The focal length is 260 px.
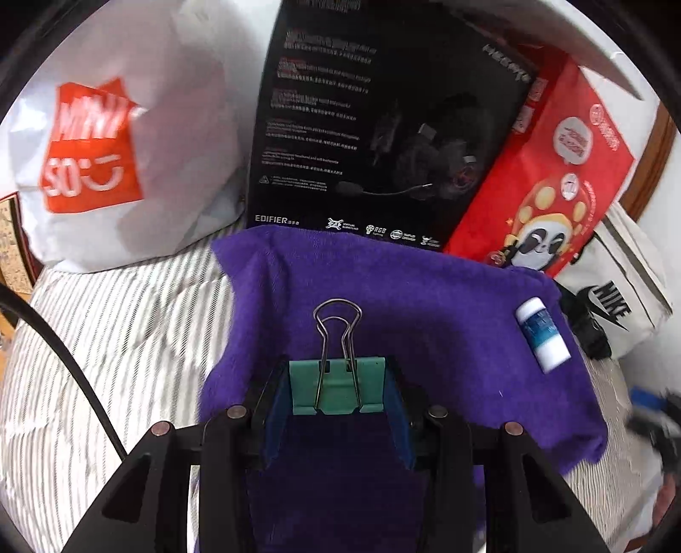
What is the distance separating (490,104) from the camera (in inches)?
5.58

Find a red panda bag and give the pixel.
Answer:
(553, 178)

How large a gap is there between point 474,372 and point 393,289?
0.097m

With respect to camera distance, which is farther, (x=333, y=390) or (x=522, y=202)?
(x=522, y=202)

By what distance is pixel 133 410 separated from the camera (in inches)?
4.38

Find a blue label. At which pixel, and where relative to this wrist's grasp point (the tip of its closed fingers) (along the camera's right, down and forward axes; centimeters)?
[543, 336], offset (21.2, 0.7, 7.2)

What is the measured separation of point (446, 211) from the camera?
0.230 m

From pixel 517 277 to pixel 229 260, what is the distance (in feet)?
0.917

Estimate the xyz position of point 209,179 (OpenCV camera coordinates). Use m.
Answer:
(-0.094, -0.086, 0.164)

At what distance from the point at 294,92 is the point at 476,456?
214 mm

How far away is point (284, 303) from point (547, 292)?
0.300m

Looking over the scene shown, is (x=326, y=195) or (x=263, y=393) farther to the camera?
(x=326, y=195)

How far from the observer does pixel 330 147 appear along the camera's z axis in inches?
6.87

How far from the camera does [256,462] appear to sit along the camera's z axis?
6.0cm

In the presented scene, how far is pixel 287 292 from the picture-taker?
17.4cm

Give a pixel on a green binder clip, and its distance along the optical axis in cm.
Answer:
(338, 385), 10.7 cm

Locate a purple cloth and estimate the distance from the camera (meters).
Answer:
[383,298], 0.207 meters

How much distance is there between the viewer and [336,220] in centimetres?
22.9

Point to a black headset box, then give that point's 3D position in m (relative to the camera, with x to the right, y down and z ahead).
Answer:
(383, 127), at (0.036, -0.126, 0.164)

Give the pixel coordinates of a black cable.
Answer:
(70,361)

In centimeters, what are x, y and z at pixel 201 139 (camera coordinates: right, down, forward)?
(-8.5, -9.9, 12.8)

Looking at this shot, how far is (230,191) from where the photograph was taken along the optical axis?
0.653ft

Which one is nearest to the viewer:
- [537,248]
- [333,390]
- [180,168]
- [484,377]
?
[333,390]
